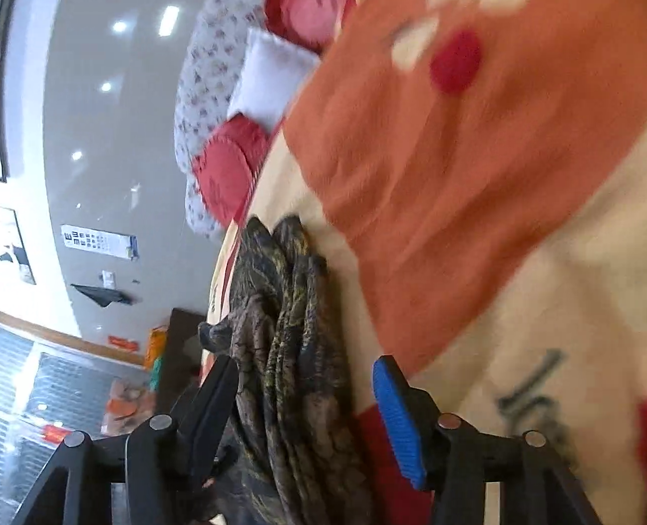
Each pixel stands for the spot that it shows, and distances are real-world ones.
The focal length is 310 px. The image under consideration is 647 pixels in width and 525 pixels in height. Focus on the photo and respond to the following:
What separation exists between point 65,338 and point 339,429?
3.088 m

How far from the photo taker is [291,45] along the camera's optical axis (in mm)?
620

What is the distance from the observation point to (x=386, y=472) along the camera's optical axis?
0.121 meters

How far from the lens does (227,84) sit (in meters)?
0.759

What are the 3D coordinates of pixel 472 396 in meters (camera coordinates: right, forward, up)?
(0.060, 0.103, -0.052)

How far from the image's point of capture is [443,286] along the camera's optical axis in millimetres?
129

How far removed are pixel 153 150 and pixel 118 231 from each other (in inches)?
22.80

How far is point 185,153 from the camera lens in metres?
0.940

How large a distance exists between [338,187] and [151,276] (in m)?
1.885

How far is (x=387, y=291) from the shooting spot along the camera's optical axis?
0.496 ft

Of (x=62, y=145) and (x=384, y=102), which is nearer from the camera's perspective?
(x=384, y=102)

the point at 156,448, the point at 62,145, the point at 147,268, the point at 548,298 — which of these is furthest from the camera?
the point at 147,268

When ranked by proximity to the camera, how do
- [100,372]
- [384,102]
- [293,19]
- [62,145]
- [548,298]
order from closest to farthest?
[548,298]
[384,102]
[293,19]
[62,145]
[100,372]

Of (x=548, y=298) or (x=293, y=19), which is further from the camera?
(x=293, y=19)

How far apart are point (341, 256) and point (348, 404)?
86 mm

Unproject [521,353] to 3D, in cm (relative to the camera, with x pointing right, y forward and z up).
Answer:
(7.4, 9.3, -3.2)

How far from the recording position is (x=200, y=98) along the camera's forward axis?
79.7 centimetres

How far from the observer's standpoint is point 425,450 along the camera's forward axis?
0.069 meters

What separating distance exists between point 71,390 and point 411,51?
3102mm

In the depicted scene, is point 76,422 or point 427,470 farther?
point 76,422

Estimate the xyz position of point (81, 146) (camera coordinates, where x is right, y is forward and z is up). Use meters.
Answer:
(-1.158, 1.070, 0.595)

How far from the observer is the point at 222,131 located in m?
0.691

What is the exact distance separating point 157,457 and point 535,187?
0.151 metres
